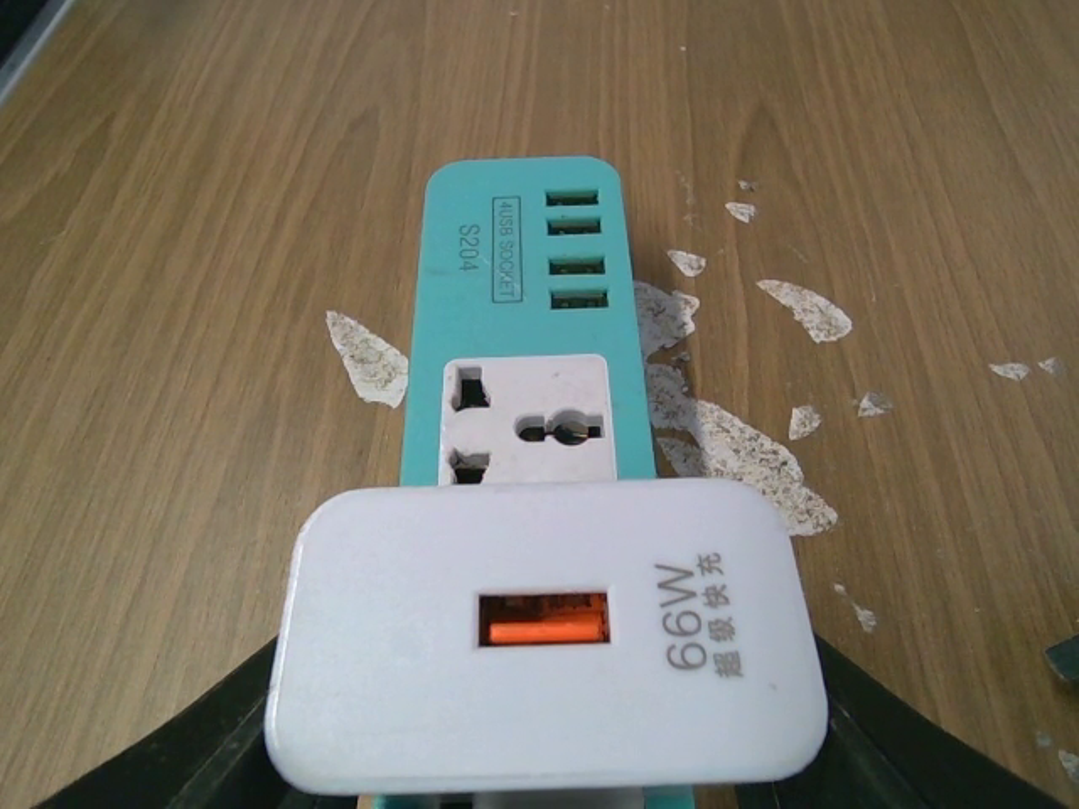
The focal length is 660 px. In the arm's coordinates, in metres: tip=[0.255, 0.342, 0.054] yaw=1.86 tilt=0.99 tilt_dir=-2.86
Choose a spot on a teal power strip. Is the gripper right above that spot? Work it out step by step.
Teal power strip: pixel (526, 270)
Where the gripper would land: (545, 633)
Offset right in the picture ≈ -0.004 m
Offset up in the picture ≈ 0.082 m
Picture right, in the arm's axes = (cos(yaw), sin(yaw)) = (cos(1.86), sin(1.86)) = (-0.285, 0.958)
Picture up, in the arm's axes = (-sin(yaw), cos(yaw)) = (-0.958, -0.285)
Move = offset right × picture right + offset up × picture up = -0.004 × (-0.285, 0.958) + 0.082 × (-0.958, -0.285) = (-0.077, -0.027) m
Target = tip + move = (0.255, 0.342) + (-0.077, -0.027) = (0.178, 0.315) m
Distance to move = √((-0.077)² + (-0.027)²) = 0.082 m
Lined up (within 0.02 m)? 0.082 ≥ 0.02, so no
